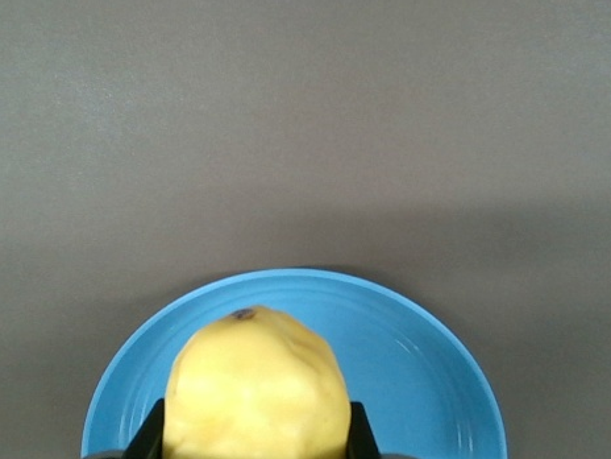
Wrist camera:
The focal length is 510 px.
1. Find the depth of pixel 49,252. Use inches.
9.5 in
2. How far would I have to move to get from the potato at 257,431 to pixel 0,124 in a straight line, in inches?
7.8 in
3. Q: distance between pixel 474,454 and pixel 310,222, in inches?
5.2 in
